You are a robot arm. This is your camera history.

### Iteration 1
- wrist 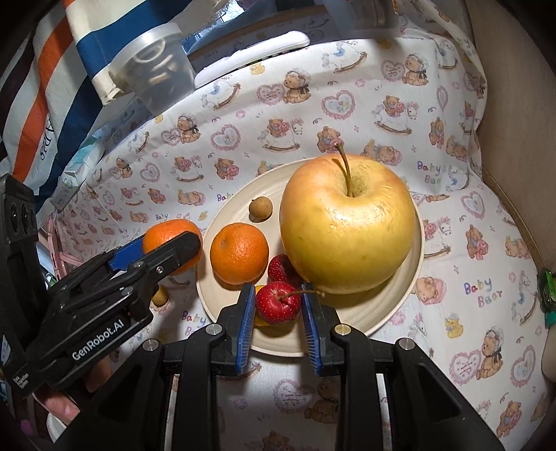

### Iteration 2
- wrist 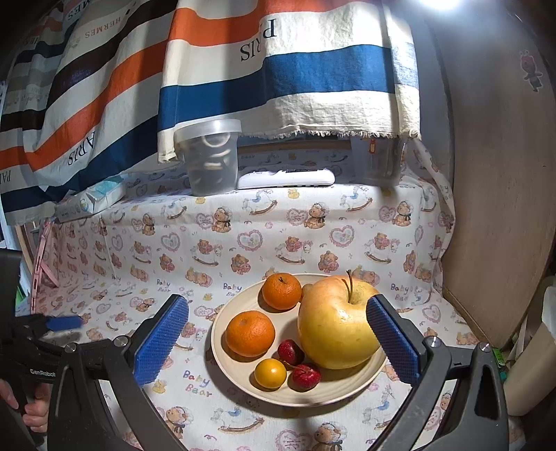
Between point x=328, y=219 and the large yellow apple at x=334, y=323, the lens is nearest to the large yellow apple at x=334, y=323.
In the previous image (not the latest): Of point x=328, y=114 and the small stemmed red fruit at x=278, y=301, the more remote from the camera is point x=328, y=114.
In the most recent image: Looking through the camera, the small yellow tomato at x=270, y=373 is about 0.156 m away.
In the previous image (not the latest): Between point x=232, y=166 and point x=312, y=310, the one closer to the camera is point x=312, y=310.
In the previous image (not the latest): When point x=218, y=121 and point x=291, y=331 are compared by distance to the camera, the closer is point x=291, y=331.
